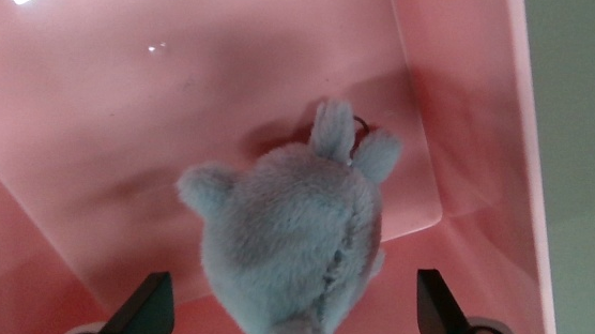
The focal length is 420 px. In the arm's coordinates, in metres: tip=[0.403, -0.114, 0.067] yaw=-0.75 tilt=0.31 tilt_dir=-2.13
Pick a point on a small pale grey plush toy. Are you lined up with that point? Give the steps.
Small pale grey plush toy: at (290, 254)
Going straight down, the gripper lands at: (295, 277)
Error right in the image ≈ -0.001 m
Error up in the image ≈ 0.007 m
Image right, in the arm's axes = (cos(yaw), sin(yaw)) = (cos(-0.75), sin(-0.75)) = (0.732, -0.682)
Image up, in the arm's axes = (-sin(yaw), cos(yaw)) = (0.682, 0.732)
Move = error right * image right + error up * image up = -0.001 * (0.732, -0.682) + 0.007 * (0.682, 0.732) = (0.004, 0.006) m
New position = tip + move = (0.403, -0.114) + (0.004, 0.006) = (0.407, -0.108) m
Distance to move = sqrt(0.004^2 + 0.006^2) = 0.007 m
Lined up (within 0.02 m)? 0.007 < 0.02, so yes
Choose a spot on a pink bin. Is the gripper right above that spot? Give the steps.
Pink bin: at (171, 15)
Going straight down, the gripper lands at: (295, 277)
Error right in the image ≈ -0.051 m
Error up in the image ≈ 0.092 m
Image right, in the arm's axes = (cos(yaw), sin(yaw)) = (cos(-0.75), sin(-0.75)) = (0.732, -0.682)
Image up, in the arm's axes = (-sin(yaw), cos(yaw)) = (0.682, 0.732)
Move = error right * image right + error up * image up = -0.051 * (0.732, -0.682) + 0.092 * (0.682, 0.732) = (0.025, 0.102) m
New position = tip + move = (0.403, -0.114) + (0.025, 0.102) = (0.428, -0.012) m
Distance to move = sqrt(0.025^2 + 0.102^2) = 0.105 m
Lined up (within 0.02 m)? 0.105 >= 0.02, so no
